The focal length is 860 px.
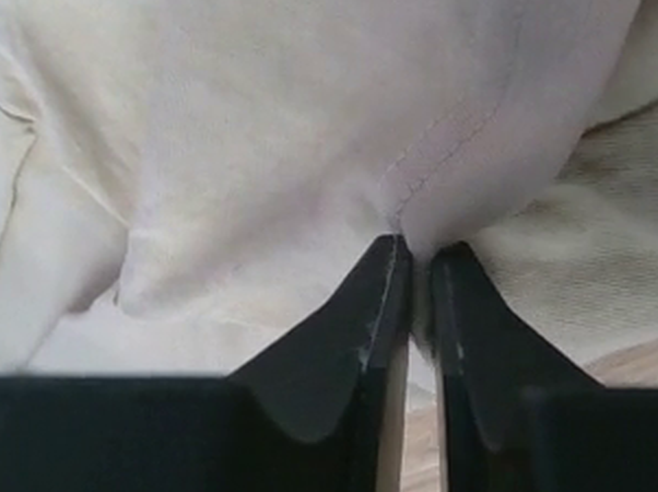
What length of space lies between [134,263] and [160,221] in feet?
0.062

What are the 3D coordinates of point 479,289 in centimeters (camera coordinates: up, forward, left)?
(-0.6, 11.7, -2.1)

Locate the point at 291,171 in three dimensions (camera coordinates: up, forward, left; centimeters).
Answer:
(1.5, 16.8, 0.7)

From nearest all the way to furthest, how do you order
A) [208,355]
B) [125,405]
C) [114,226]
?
1. [125,405]
2. [114,226]
3. [208,355]

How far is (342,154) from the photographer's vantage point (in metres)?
0.160

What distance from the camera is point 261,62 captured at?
157 mm

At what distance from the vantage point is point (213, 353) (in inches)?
10.68

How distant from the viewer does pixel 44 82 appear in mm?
219

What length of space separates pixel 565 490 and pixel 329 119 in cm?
12.9

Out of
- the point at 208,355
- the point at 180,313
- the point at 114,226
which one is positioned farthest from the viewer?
the point at 208,355

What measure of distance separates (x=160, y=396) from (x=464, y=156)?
0.359 feet

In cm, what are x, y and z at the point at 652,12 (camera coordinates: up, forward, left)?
(3.3, 11.5, -4.6)

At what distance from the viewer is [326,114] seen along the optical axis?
157mm

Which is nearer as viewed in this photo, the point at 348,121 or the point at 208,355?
the point at 348,121

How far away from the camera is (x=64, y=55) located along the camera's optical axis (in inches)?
8.28

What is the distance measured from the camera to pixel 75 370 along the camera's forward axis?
13.73 inches

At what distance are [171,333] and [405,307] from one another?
0.552 ft

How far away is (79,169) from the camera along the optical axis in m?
0.226

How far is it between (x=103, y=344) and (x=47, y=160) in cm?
8.2

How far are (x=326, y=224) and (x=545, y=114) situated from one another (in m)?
0.056

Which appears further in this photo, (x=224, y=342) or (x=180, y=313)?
(x=224, y=342)

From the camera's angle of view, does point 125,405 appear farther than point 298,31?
No

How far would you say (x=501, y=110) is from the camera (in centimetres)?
13.2
